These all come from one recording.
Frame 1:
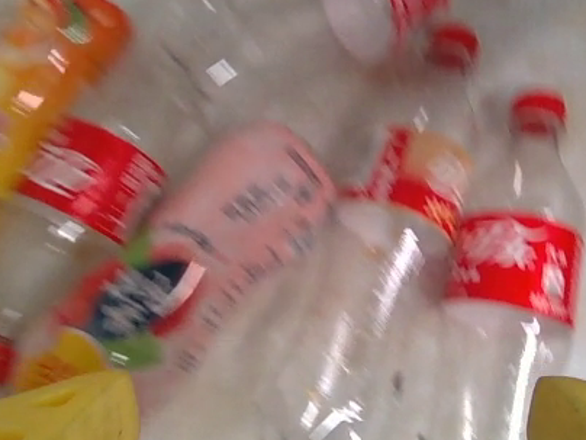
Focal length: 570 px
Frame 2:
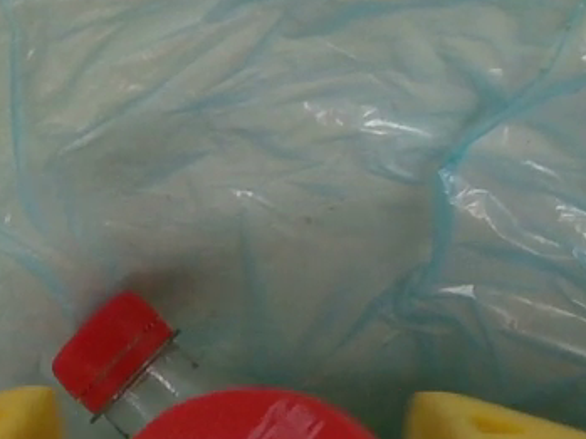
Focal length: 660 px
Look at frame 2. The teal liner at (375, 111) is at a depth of 13.5 cm.
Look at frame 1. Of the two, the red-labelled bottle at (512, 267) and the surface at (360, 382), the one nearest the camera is the red-labelled bottle at (512, 267).
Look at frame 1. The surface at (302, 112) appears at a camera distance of 35.1 cm.
